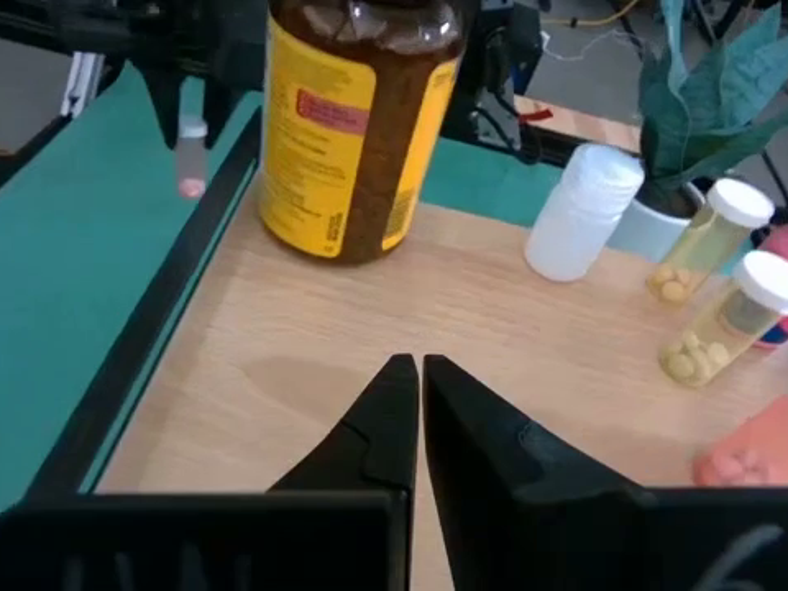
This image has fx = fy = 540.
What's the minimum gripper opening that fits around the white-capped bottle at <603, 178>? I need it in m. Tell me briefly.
About 0.032 m across.

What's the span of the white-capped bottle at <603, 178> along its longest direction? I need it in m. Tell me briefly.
Best guess, 0.065 m.

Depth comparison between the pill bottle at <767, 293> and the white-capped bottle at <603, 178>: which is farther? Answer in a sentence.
It's the white-capped bottle.

